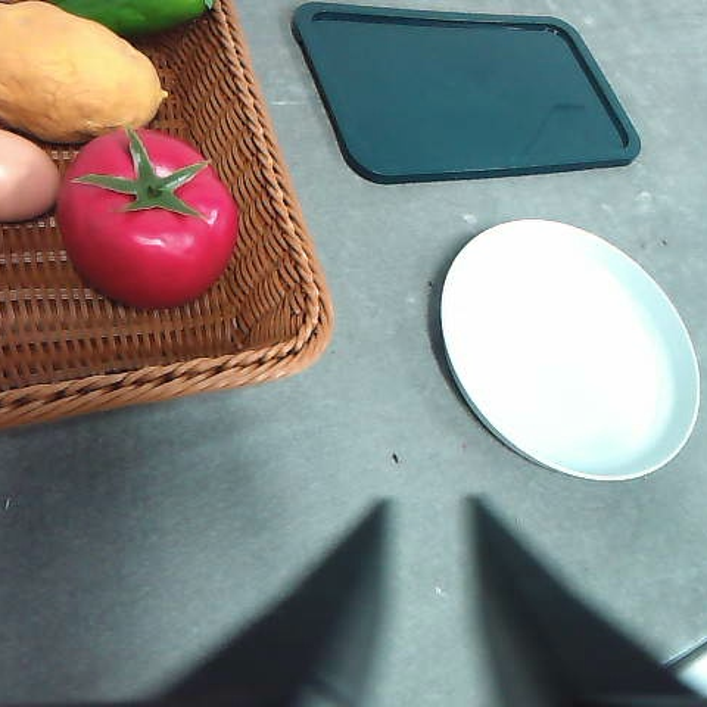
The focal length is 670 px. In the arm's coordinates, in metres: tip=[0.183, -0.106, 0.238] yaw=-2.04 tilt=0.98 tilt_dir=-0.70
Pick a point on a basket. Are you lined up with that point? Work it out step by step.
Basket: pixel (280, 302)
Spot straight below the gripper: (277, 681)
Gap right in the picture ≈ -0.026 m
Gap up in the picture ≈ 0.163 m
Picture right, in the arm's axes = (cos(yaw), sin(yaw)) = (cos(-2.04), sin(-2.04)) = (-0.452, -0.892)
Picture up, in the arm's axes = (-sin(yaw), cos(yaw)) = (0.892, -0.452)
Move = gap right × picture right + gap up × picture up = -0.026 × (-0.452, -0.892) + 0.163 × (0.892, -0.452) = (0.157, -0.050) m
New position = tip + move = (0.183, -0.106) + (0.157, -0.050) = (0.340, -0.156) m
Length of the move = √(0.157² + (-0.050)²) = 0.165 m
Lined up (within 0.02 m)? 0.165 ≥ 0.02, so no
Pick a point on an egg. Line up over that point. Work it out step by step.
Egg: pixel (0, 173)
Spot straight below the gripper: (277, 681)
Gap right in the picture ≈ -0.160 m
Gap up in the picture ≈ 0.200 m
Picture right, in the arm's axes = (cos(yaw), sin(yaw)) = (cos(-2.04), sin(-2.04)) = (-0.452, -0.892)
Picture up, in the arm's axes = (-sin(yaw), cos(yaw)) = (0.892, -0.452)
Move = gap right × picture right + gap up × picture up = -0.160 × (-0.452, -0.892) + 0.200 × (0.892, -0.452) = (0.251, 0.052) m
New position = tip + move = (0.183, -0.106) + (0.251, 0.052) = (0.434, -0.054) m
Length of the move = √(0.251² + 0.052²) = 0.256 m
Lined up before moving (within 0.02 m)? 0.256 ≥ 0.02, so no
